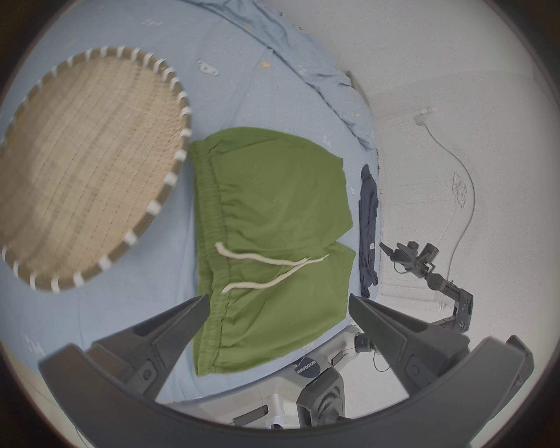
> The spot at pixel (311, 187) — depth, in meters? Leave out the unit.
0.342
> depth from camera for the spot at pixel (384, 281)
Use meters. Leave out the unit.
0.851
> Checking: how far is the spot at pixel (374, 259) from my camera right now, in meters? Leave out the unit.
0.756
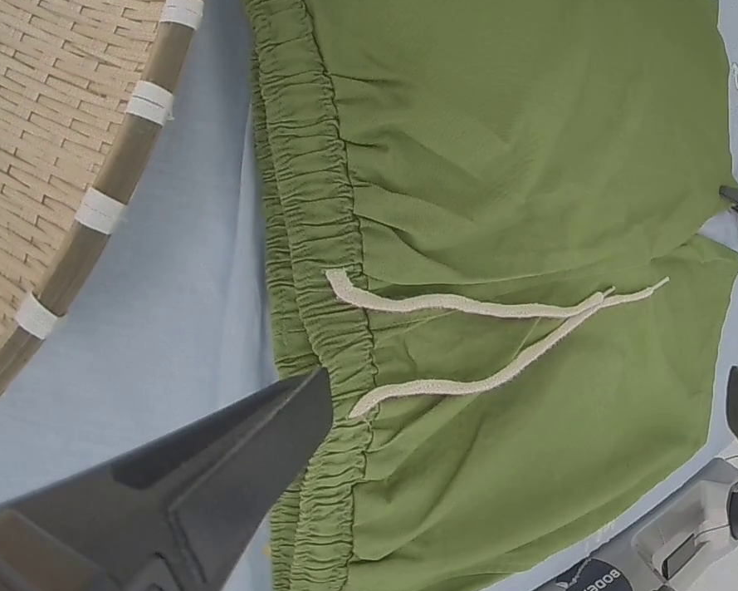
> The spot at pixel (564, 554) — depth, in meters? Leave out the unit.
0.363
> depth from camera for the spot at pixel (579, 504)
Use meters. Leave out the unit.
0.309
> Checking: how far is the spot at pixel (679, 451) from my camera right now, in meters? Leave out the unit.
0.394
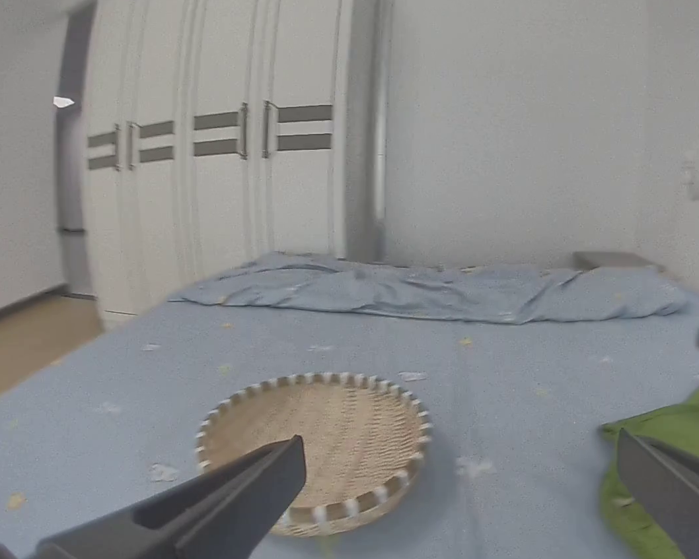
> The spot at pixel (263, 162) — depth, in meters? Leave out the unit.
1.482
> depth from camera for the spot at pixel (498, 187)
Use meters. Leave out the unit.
1.718
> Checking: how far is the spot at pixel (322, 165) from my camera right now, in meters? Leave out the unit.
1.423
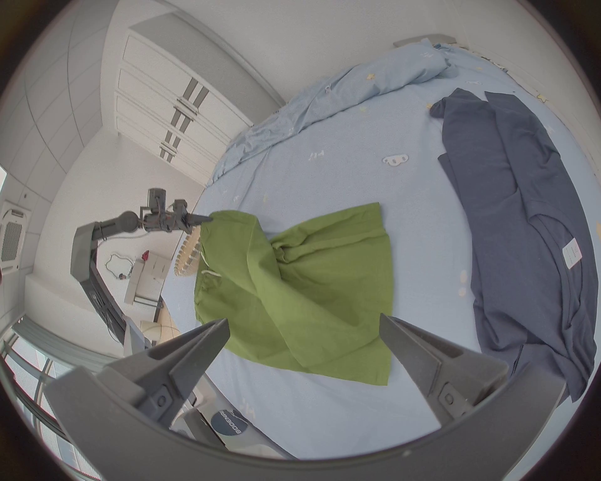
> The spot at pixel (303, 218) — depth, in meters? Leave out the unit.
0.353
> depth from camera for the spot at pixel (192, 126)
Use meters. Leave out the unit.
1.198
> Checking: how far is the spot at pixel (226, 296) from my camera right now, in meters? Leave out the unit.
0.389
